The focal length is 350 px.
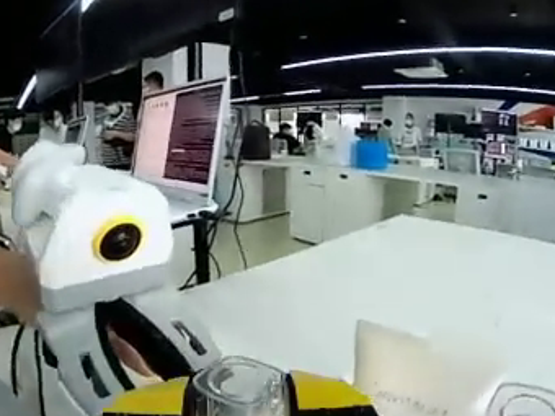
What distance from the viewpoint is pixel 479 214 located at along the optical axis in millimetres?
1963

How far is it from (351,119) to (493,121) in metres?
2.271

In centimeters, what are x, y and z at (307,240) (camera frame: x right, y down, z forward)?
(28.2, 30.1, 318.7)

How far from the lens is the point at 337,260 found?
0.725 m

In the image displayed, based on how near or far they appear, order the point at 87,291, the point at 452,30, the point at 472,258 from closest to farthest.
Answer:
the point at 87,291, the point at 472,258, the point at 452,30

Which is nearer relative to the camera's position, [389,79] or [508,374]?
[508,374]

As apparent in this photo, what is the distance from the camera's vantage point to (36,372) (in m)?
0.301

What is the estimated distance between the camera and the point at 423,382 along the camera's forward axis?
10.4 cm

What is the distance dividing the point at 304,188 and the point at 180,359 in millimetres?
3010

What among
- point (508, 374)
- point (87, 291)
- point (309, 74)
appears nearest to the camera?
point (87, 291)

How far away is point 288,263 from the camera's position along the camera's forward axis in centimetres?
70.4

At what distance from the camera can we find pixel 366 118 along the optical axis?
541.8 cm

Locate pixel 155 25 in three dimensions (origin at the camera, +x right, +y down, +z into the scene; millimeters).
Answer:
(-214, -339, 540)

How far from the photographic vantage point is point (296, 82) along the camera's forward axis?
5397 millimetres

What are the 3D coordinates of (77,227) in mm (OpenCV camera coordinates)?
(-86, 8, 130)

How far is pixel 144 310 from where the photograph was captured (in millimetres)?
172

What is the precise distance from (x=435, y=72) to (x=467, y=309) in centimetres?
545.7

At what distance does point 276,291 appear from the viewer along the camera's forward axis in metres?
0.575

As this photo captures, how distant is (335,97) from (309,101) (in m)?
0.474

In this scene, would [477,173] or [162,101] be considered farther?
[477,173]

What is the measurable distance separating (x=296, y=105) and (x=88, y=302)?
5494 millimetres

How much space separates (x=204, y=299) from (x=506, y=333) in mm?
479

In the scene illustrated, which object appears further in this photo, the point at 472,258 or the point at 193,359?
the point at 472,258
